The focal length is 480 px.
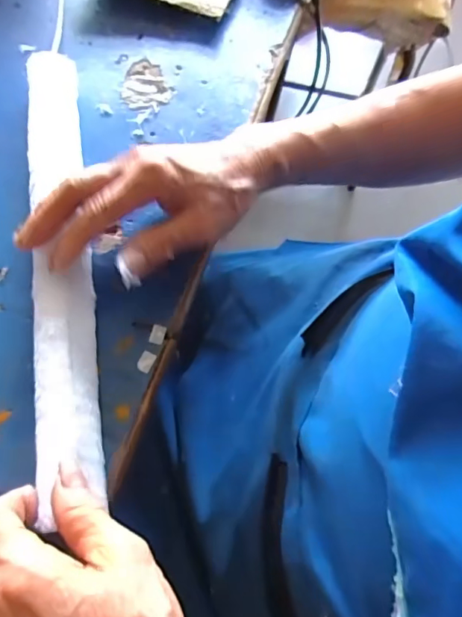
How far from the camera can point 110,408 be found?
26.5 cm

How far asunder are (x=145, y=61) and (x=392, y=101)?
0.207m

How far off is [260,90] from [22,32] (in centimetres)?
21.9

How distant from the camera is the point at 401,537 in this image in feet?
0.539

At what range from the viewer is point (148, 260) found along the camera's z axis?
0.259 meters

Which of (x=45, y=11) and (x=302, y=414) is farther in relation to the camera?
(x=45, y=11)

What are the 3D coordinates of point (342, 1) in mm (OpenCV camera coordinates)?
(190, -542, 851)

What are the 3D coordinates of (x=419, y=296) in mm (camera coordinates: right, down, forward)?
(66, -4, 177)

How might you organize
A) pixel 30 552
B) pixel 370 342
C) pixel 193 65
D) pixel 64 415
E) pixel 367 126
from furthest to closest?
pixel 193 65, pixel 367 126, pixel 370 342, pixel 64 415, pixel 30 552

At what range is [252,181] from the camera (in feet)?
0.944

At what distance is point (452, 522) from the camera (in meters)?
0.150

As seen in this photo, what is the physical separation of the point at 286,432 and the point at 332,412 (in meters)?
0.043

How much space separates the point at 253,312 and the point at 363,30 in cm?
70.0

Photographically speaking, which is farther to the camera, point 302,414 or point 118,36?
point 118,36

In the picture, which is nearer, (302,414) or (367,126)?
(302,414)

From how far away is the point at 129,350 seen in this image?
28.0 centimetres

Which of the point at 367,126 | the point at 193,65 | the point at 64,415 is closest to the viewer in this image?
the point at 64,415

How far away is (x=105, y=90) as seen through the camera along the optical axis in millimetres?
381

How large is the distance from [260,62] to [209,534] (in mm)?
385

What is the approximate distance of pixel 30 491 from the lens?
0.720 ft

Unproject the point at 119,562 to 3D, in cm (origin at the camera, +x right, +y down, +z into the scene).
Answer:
(-4.5, 9.9, 18.5)

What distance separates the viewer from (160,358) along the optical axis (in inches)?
11.10

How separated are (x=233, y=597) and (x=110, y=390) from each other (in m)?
0.153
